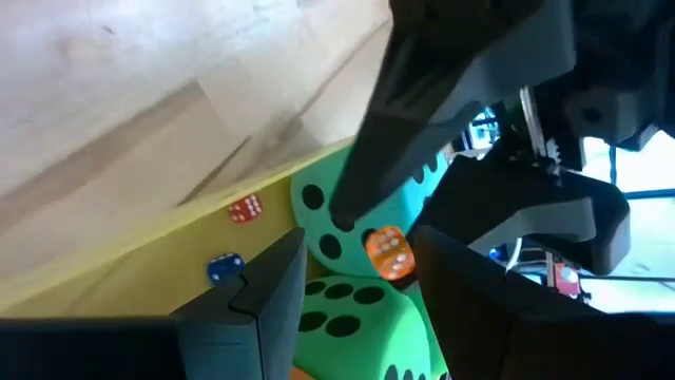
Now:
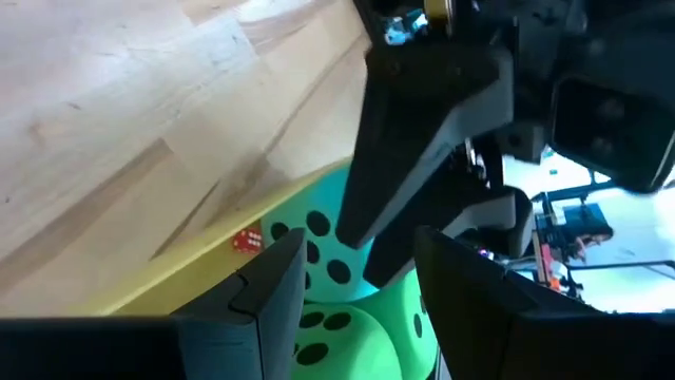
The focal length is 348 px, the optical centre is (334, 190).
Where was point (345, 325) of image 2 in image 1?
[377, 300]
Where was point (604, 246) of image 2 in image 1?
hidden
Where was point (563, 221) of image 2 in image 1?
hidden
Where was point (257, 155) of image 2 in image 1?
[291, 114]
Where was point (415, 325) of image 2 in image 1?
hidden
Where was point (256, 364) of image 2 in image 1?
on the gripper
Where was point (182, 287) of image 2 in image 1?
[207, 242]
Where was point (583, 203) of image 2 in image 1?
hidden
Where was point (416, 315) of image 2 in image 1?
hidden
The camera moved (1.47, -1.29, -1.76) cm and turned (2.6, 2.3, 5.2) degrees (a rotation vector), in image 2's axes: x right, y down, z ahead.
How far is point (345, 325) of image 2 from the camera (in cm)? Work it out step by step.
Match in image 1: (377, 300)
Lens distortion: small
With the camera's turn undone = (377, 300) rotated by (-2.6, -2.3, -5.2) degrees = (374, 313)
Parallax in x = 374 - 345 = 29 px
Pixels from centre = 374 - 334 = 40 px
Depth = (focal length · move right - pixels from centre · move ahead) / parallax = (348 · 1.47 - 40 · (-1.76)) / 29 = (511.56 - (-70.4)) / 29 = 581.96 / 29 = 20.1 cm
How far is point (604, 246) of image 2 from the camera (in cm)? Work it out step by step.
Match in image 1: hidden, so can't triangulate
Estimated depth ≈ 346.9 cm
